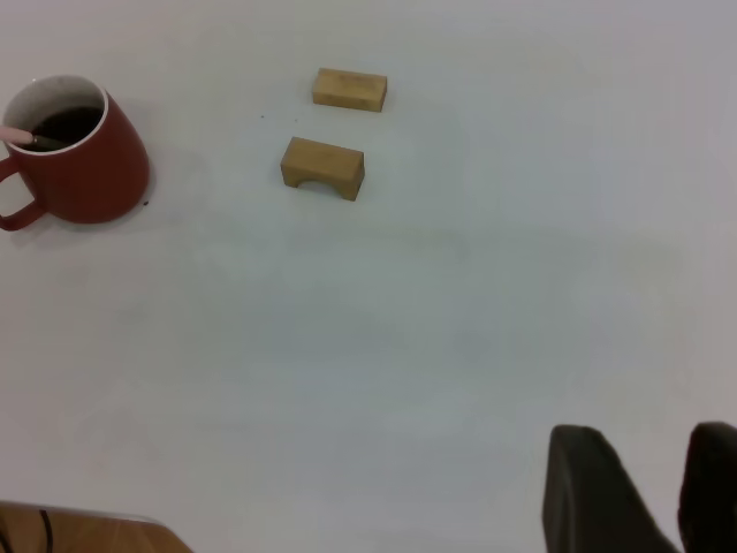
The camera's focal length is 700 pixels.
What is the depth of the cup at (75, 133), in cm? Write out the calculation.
True span ≈ 11.0 cm
Edge pixels: (75, 76), (75, 222)
Span in pixels = 222 − 76 = 146 px
Depth = focal length × true span ÷ span in pixels = 700 × 11.0 ÷ 146 = 52.7 cm
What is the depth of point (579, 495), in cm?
9.8
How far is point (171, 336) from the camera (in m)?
0.512
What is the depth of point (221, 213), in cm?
56.5
